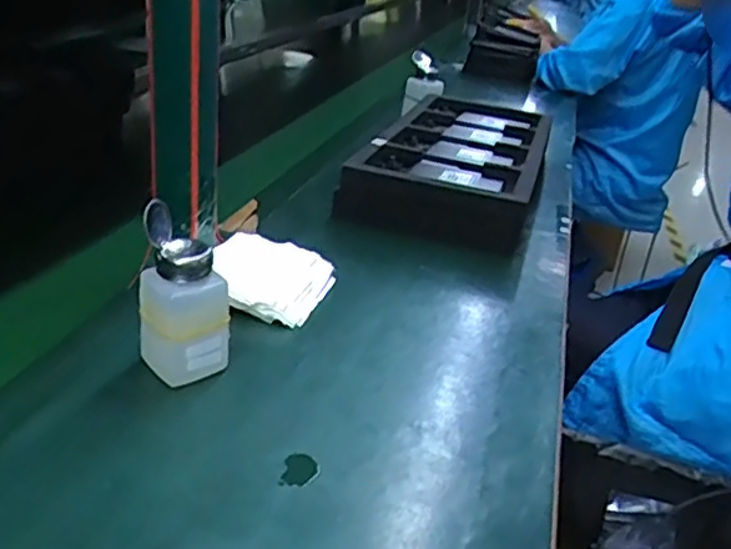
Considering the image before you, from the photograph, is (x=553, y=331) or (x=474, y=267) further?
(x=474, y=267)

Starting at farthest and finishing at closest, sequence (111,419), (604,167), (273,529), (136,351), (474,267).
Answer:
(604,167), (474,267), (136,351), (111,419), (273,529)

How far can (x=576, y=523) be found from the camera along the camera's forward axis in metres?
0.78

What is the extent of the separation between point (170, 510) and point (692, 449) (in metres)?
0.69

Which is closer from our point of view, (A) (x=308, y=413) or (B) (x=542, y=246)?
(A) (x=308, y=413)

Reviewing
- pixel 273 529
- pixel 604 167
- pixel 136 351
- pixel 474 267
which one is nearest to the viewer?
pixel 273 529

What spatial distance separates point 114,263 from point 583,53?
1057 millimetres

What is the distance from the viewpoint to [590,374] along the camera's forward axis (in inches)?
37.40

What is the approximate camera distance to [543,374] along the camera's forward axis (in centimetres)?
59.3

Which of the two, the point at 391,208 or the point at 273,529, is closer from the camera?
the point at 273,529

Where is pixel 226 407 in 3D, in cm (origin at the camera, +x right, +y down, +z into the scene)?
(-10.1, 9.6, 51.6)

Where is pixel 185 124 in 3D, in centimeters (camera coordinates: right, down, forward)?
(-15.1, -12.6, 59.7)

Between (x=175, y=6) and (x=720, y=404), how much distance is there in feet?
2.44

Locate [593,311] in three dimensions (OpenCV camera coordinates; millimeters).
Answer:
(321, 52, 1006)

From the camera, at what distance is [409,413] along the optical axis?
52.9 centimetres

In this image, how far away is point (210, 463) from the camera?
46.5 cm

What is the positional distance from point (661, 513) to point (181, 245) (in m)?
0.56

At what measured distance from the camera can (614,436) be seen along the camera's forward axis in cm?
95.1

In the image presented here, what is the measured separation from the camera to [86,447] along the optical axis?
463 mm

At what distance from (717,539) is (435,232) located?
0.42 meters

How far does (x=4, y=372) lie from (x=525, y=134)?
0.72 m

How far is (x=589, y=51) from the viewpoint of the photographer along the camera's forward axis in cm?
140.6

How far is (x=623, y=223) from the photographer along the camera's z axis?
178.5 centimetres
